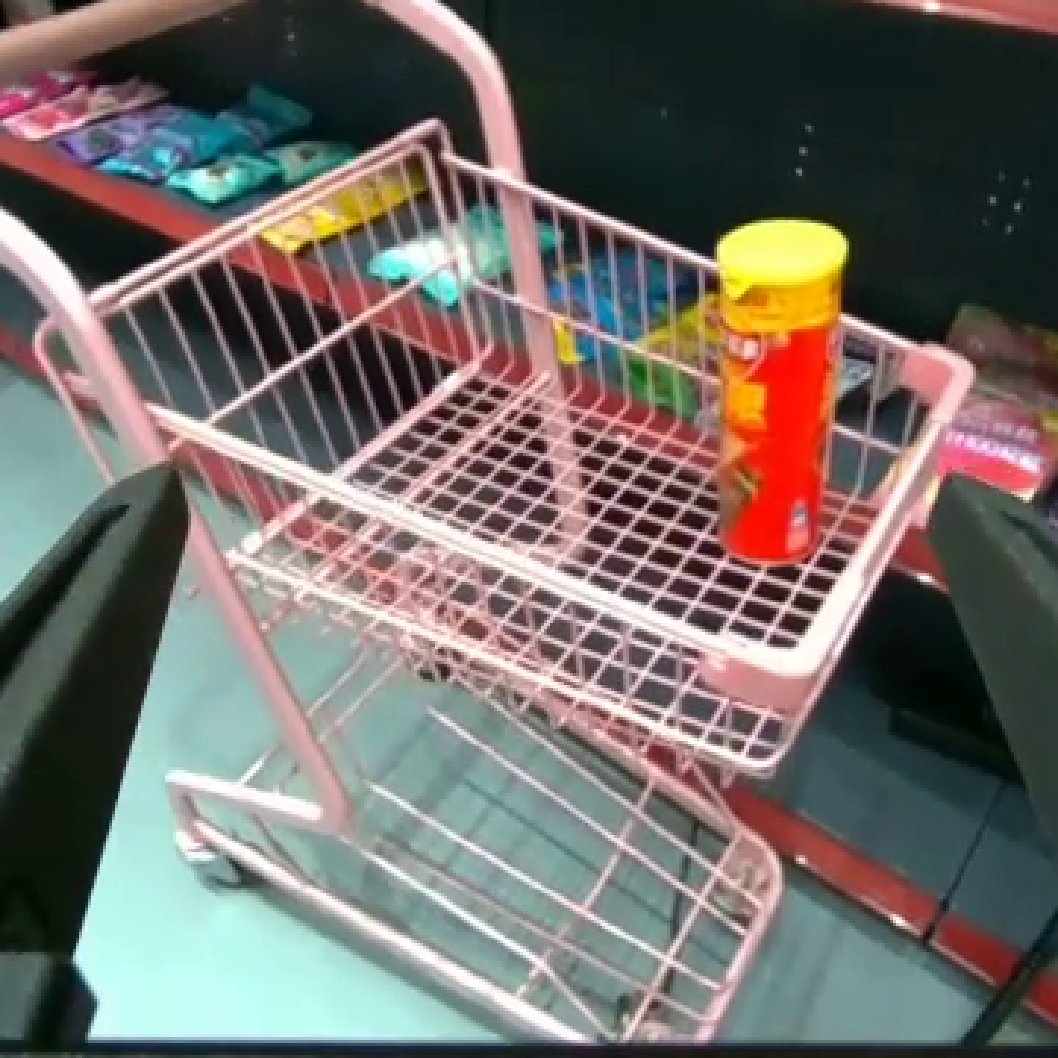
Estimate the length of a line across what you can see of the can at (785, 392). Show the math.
Physical size ≈ 6.2 cm
Opposite edges: (721, 392), (833, 392)
Size in pixels = 833 − 721 = 112 px
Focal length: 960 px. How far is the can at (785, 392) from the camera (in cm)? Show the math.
Depth = focal length × physical size ÷ size in pixels = 960 × 6.2 ÷ 112 = 53.1 cm
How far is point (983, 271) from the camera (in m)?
0.92
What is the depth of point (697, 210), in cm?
106.7
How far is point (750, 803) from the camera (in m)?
1.05
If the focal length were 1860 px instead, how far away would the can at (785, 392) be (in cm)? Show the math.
Depth = focal length × physical size ÷ size in pixels = 1860 × 6.2 ÷ 112 = 103.0 cm
